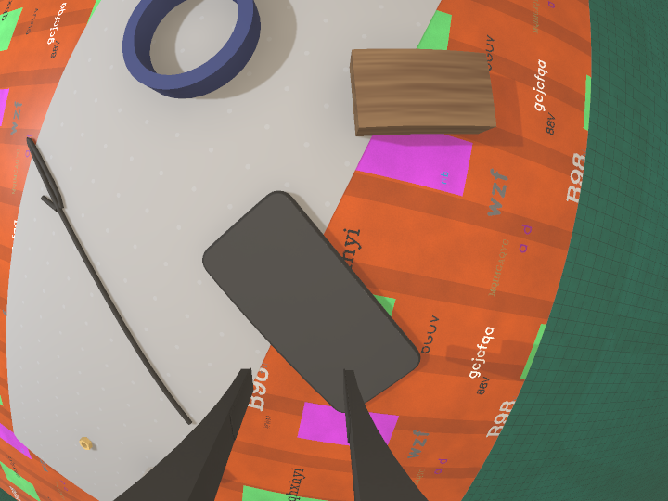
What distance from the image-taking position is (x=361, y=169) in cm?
21.1

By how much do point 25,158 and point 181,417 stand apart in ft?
0.88

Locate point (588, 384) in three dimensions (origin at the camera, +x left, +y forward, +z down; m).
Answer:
(-0.935, 0.934, 0.492)

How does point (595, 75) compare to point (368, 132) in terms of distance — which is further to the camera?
point (595, 75)

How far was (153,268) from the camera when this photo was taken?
0.723 feet

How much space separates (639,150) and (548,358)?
789 millimetres

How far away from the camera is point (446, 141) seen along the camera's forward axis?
208 millimetres

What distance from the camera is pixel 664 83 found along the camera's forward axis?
0.75m

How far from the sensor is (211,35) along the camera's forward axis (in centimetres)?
19.4

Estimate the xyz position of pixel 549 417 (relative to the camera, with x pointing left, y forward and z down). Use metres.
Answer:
(-0.778, 0.951, 0.601)

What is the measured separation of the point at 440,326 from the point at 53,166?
1.085 ft

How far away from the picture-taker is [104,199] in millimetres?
212

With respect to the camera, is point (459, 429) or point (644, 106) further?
point (644, 106)

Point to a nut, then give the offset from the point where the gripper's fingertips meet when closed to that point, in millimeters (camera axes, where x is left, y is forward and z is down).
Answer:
(85, 443), offset (240, 115, 145)

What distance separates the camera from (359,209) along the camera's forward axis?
0.21 meters

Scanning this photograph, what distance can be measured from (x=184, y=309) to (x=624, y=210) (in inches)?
49.09

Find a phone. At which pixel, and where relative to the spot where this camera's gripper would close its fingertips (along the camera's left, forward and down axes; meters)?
(308, 301), offset (0.002, 0.087, -0.019)

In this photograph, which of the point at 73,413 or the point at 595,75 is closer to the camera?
the point at 73,413

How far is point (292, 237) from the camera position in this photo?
0.685 ft

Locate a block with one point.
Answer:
[420, 92]
